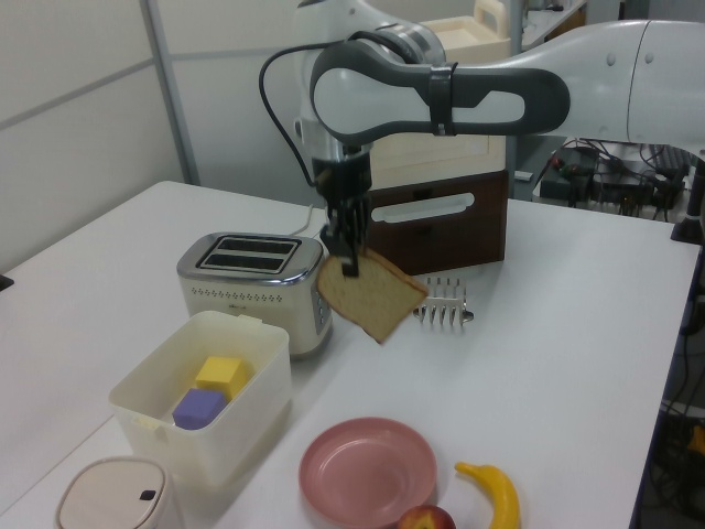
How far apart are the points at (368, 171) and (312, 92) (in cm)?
19.0
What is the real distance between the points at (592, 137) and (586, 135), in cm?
0.8
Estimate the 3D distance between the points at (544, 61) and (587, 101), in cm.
5.3
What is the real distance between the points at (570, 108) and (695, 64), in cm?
10.4
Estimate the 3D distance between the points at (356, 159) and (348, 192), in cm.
4.2
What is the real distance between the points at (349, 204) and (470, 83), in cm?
29.5
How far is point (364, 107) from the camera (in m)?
0.654
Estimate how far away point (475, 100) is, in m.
0.614
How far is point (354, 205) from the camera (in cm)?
88.4
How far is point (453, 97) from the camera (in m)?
0.621
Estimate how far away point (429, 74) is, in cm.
62.3
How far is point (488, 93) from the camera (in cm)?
60.7
